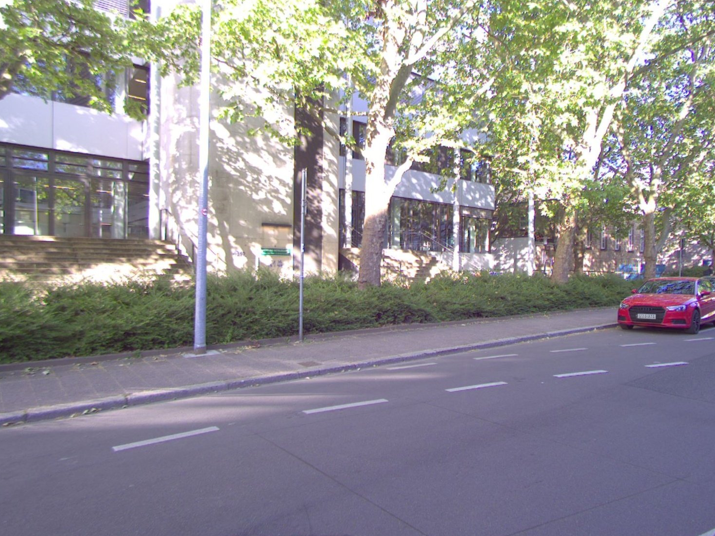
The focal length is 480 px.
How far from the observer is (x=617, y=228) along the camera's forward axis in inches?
1838

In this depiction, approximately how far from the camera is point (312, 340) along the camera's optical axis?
9.35 meters

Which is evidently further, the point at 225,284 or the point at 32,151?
the point at 32,151

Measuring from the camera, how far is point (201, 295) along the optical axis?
8.91 metres

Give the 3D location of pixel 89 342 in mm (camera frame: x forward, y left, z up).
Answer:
(7316, 4013, -1072)

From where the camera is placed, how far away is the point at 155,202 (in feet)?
53.7

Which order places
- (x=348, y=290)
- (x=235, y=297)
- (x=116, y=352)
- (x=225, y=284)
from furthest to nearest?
1. (x=348, y=290)
2. (x=225, y=284)
3. (x=235, y=297)
4. (x=116, y=352)

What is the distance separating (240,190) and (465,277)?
8.38 m

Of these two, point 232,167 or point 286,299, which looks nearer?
point 286,299

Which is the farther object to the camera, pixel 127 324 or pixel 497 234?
pixel 497 234

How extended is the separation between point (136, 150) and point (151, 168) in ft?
13.5

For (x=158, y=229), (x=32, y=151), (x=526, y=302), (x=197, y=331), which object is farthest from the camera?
(x=32, y=151)

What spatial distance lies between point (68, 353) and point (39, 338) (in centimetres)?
43

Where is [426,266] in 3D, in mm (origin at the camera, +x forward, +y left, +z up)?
(21925, -3132, 86)

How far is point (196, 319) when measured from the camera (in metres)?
8.07

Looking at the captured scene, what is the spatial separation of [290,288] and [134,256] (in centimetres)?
653

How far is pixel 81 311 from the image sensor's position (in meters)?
7.73

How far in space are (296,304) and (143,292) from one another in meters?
2.87

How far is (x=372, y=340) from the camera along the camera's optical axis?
950 cm

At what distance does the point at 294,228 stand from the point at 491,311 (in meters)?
8.50

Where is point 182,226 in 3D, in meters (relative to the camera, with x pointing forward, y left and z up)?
(16.68, 6.00, 1.36)

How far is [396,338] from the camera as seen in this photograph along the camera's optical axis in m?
9.85

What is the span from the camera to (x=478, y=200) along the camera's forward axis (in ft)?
109
